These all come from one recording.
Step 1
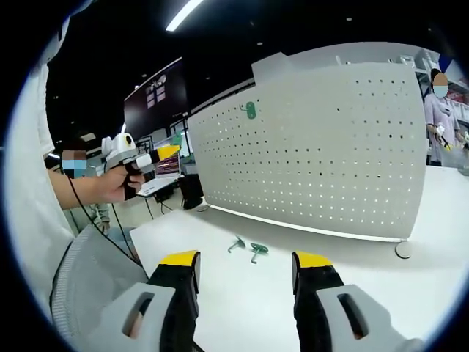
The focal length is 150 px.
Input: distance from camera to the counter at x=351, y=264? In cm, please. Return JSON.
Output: {"result_cm": 21.3}
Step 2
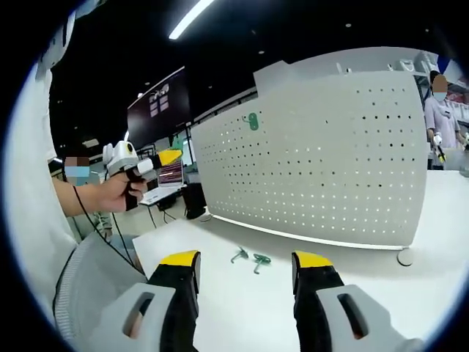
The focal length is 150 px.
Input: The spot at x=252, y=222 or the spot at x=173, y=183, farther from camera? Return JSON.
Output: {"result": "spot at x=173, y=183"}
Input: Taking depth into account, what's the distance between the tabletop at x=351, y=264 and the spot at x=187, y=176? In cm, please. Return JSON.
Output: {"result_cm": 315.1}
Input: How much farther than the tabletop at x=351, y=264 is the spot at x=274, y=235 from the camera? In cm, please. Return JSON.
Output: {"result_cm": 19.1}
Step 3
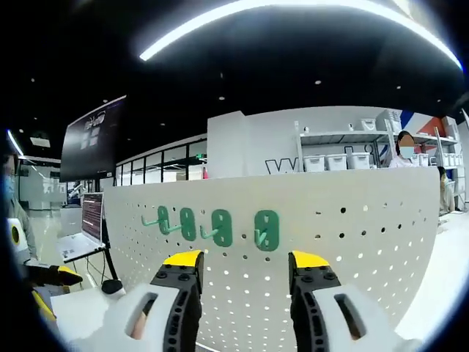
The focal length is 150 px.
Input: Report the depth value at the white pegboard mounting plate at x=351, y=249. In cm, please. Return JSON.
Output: {"result_cm": 11.9}
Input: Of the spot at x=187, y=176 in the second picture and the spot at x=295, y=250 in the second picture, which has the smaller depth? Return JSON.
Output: {"result": "spot at x=295, y=250 in the second picture"}
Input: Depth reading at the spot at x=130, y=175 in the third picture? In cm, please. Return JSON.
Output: {"result_cm": 472.2}
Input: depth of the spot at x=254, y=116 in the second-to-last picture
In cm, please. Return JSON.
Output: {"result_cm": 36.5}
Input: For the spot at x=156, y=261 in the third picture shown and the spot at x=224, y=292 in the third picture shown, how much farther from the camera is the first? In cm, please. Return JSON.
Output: {"result_cm": 4.8}
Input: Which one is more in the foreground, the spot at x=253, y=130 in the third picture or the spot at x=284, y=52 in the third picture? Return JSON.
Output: {"result": "spot at x=284, y=52 in the third picture"}
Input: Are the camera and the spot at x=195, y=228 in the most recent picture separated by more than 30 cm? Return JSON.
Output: {"result": false}
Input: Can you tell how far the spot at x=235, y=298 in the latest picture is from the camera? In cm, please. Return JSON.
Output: {"result_cm": 16.2}
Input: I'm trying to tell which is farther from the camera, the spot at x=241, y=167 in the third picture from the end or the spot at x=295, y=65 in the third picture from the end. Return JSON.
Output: {"result": "spot at x=295, y=65 in the third picture from the end"}
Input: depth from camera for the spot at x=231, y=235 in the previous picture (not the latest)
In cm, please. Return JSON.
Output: {"result_cm": 46.4}
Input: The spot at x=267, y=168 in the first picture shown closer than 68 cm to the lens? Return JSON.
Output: {"result": true}
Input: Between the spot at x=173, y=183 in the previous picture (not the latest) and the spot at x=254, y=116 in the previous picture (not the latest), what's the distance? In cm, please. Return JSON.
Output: {"result_cm": 69.8}
